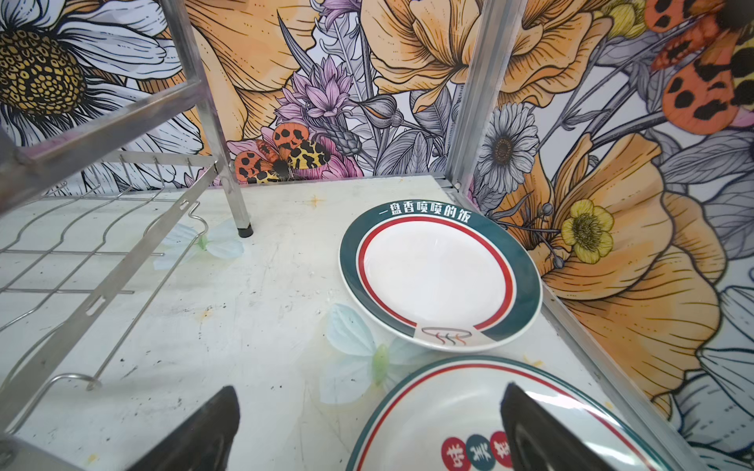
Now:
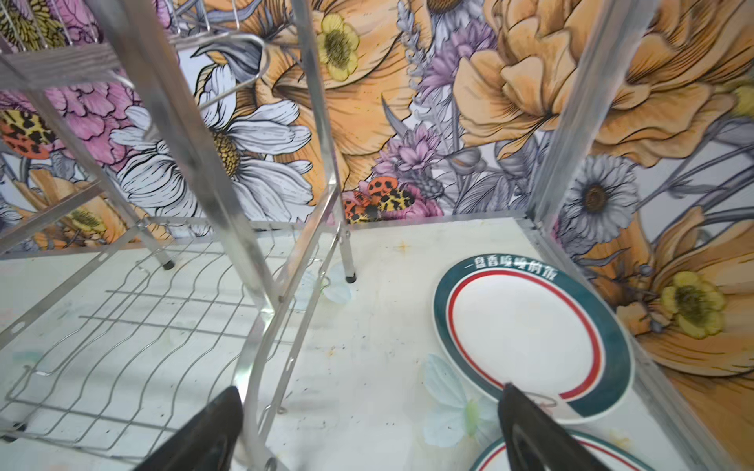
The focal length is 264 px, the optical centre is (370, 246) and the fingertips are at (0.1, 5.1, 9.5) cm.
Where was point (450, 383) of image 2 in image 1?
[357, 331]
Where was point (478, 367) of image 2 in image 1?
[390, 310]
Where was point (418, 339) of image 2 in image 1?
[323, 289]
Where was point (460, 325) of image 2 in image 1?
[372, 271]
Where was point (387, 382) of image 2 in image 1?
[278, 340]
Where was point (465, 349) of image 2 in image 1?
[376, 293]
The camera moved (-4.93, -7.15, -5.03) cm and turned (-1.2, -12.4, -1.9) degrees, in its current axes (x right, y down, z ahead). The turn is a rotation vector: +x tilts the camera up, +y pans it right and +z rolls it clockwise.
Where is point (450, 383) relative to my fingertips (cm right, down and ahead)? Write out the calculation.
Same point in image 1: (357, 331)
Lens distortion: small, but non-square pixels can throw off triangulation
Depth by eye ≈ 28.6 cm
Right of the camera ≈ 8.7 cm
Down from the camera ≈ 13.8 cm
From the fingertips = (right, down, depth) - fingertips = (8.7, 13.8, 28.6) - (0.1, 5.1, 9.5) = (8.6, 8.7, 19.1) cm
Between the fingers? no
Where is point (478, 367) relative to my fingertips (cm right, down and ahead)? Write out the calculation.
Same point in image 1: (390, 310)
Lens distortion: small, but non-square pixels can throw off triangulation
Depth by eye ≈ 28.6 cm
Right of the camera ≈ 11.7 cm
Down from the camera ≈ 12.3 cm
From the fingertips = (right, down, depth) - fingertips = (11.7, 12.3, 28.6) - (0.1, 5.1, 9.5) = (11.6, 7.2, 19.1) cm
Between the fingers? no
